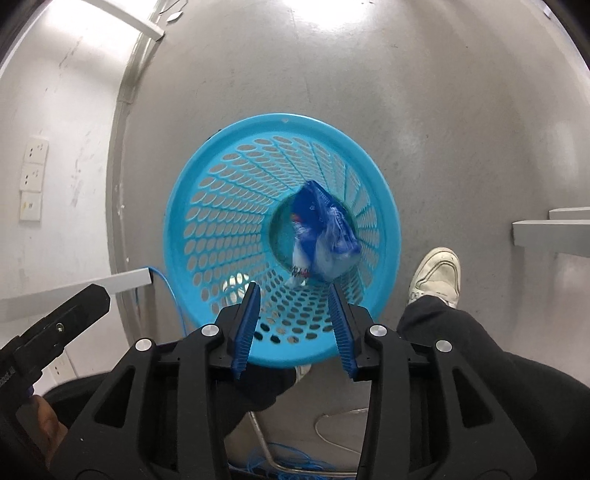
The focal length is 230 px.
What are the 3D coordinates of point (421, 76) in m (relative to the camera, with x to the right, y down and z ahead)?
(0.293, -0.358, 0.363)

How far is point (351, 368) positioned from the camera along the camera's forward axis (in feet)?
0.221

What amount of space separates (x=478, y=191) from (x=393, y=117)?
23.9 centimetres

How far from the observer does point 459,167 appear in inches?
14.09

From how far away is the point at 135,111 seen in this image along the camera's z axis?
0.633m

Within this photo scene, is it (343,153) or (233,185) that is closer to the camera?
(343,153)

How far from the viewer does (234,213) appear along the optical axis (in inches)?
14.26

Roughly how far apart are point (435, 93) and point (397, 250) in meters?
0.434

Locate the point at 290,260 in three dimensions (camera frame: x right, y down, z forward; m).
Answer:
(-0.007, 0.058, 0.468)

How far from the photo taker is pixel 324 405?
0.456m

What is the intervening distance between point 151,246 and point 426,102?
82.9 cm

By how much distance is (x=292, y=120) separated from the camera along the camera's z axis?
0.655ft

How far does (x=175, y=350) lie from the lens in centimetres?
6.6

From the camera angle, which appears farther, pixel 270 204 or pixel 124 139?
pixel 124 139

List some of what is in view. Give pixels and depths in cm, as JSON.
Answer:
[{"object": "light blue plastic basket", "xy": [221, 207], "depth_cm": 32.8}, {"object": "white shoe", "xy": [439, 275], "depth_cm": 34.2}]

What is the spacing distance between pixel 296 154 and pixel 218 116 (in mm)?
374

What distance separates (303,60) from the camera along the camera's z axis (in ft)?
1.449

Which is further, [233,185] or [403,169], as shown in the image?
[403,169]
